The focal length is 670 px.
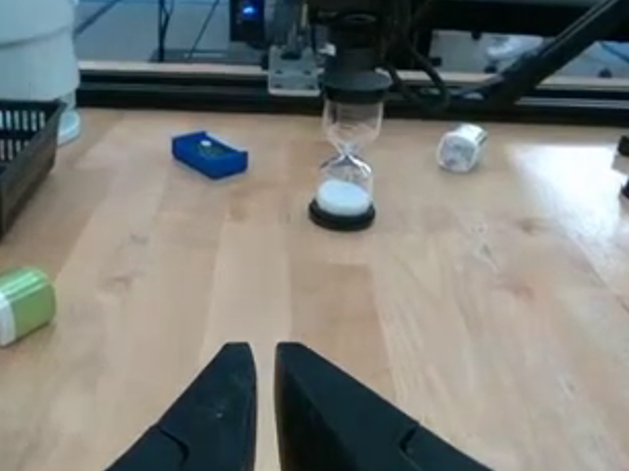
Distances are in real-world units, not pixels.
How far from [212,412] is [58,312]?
11.88 inches

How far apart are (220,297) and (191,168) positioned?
18.3cm

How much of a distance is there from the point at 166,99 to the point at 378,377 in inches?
16.39

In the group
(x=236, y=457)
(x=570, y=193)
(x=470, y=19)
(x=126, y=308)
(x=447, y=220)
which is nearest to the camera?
(x=236, y=457)

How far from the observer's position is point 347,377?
3.60 inches

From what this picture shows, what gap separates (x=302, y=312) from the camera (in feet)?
1.225

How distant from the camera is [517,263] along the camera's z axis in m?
0.442

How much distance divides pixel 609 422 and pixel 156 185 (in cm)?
33.1

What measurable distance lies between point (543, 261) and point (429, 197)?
0.102 meters

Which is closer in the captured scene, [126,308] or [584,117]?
[126,308]

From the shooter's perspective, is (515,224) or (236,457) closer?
(236,457)

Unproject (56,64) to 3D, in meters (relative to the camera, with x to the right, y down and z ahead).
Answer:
(-0.216, -0.144, 0.531)

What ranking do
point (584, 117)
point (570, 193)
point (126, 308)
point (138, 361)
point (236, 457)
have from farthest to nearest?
point (584, 117), point (570, 193), point (126, 308), point (138, 361), point (236, 457)

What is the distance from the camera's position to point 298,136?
613mm

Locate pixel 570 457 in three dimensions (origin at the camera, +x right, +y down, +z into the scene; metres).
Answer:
(0.106, 0.094, 0.300)

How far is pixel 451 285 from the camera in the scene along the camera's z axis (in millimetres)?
413

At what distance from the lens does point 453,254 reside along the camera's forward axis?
44.6 cm

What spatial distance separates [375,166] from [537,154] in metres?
0.148

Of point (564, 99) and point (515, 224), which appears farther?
point (564, 99)

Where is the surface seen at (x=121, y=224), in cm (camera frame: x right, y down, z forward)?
(-13.2, -0.8, 44.2)

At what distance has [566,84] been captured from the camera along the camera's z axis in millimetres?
704

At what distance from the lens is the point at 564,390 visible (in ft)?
1.114

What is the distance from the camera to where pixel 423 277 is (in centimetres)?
41.7
